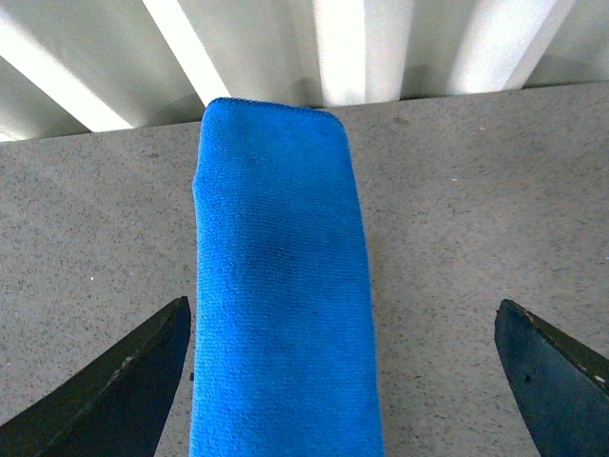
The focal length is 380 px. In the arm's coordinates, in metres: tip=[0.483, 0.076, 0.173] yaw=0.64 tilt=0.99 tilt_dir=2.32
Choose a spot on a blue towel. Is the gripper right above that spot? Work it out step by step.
Blue towel: at (286, 364)
Where the gripper would land: (354, 370)
Gap right in the picture ≈ -0.034 m
Gap up in the picture ≈ 0.001 m
Picture right, in the arm's axes = (cos(yaw), sin(yaw)) = (cos(0.64), sin(0.64)) = (0.802, 0.597)
Picture up, in the arm's axes = (-sin(yaw), cos(yaw)) = (-0.597, 0.802)
Move = gap right × picture right + gap up × picture up = -0.034 × (0.802, 0.597) + 0.001 × (-0.597, 0.802) = (-0.028, -0.019) m
Target = tip + move = (0.483, 0.076) + (-0.028, -0.019) = (0.455, 0.057) m
Length of the move = √((-0.028)² + (-0.019)²) = 0.034 m
Lined up (within 0.02 m)? 0.034 ≥ 0.02, so no
